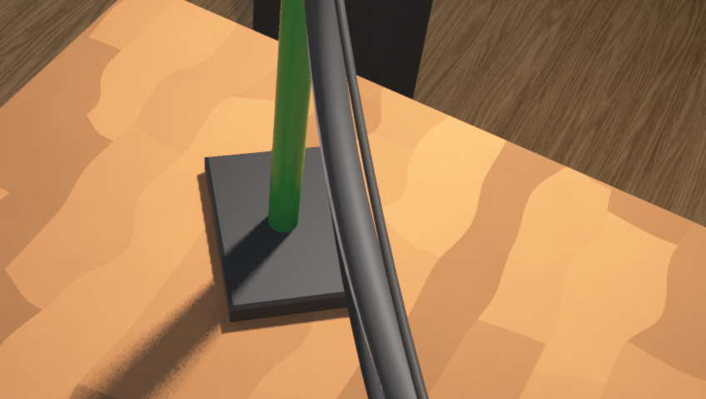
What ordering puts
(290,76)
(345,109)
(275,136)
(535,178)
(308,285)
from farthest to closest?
(535,178) > (308,285) > (275,136) > (290,76) > (345,109)

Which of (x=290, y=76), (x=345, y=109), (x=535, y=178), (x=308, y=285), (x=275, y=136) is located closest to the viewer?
(x=345, y=109)

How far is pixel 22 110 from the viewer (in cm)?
62.6

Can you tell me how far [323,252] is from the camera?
563mm

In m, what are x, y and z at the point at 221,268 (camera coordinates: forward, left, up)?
(0.559, 0.071, -0.037)

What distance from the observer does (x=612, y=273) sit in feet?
1.95

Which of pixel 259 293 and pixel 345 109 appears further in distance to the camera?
pixel 259 293

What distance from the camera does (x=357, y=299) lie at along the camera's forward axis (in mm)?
368

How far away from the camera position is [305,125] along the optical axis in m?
0.51

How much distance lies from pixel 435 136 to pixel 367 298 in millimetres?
297

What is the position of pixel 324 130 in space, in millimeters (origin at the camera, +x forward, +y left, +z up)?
(400, 11, 26)

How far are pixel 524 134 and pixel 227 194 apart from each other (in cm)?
141.3

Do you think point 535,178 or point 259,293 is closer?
point 259,293

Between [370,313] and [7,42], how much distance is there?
1753mm

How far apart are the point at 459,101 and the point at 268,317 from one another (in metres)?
1.47

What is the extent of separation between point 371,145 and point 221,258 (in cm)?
13.1

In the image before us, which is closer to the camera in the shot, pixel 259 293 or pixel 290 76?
pixel 290 76

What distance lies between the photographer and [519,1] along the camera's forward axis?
2179mm

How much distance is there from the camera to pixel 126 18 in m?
0.69

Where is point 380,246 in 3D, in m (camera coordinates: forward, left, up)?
(0.346, -0.009, -0.016)

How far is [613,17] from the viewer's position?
7.136 ft

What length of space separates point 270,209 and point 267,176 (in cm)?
3.8

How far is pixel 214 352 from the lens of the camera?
1.755ft
